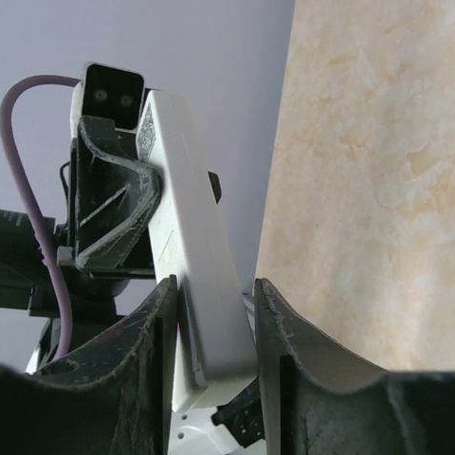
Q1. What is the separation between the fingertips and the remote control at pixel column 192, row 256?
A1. roughly 1.5 cm

